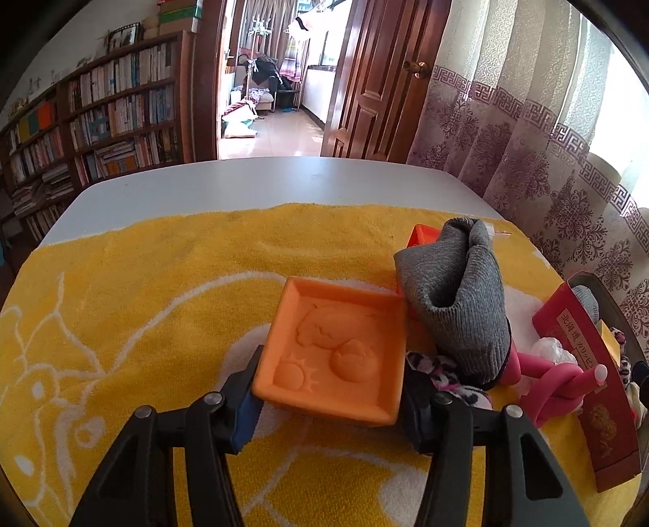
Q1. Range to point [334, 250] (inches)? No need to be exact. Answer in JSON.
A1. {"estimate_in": 9}

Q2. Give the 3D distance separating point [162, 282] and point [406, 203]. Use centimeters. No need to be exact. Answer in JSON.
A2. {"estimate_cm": 31}

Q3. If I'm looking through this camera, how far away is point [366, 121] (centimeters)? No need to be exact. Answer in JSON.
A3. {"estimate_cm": 101}

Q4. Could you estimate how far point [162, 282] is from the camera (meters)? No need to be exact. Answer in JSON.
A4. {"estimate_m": 0.17}

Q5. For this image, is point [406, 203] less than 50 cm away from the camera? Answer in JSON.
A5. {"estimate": true}

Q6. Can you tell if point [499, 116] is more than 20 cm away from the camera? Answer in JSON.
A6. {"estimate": true}

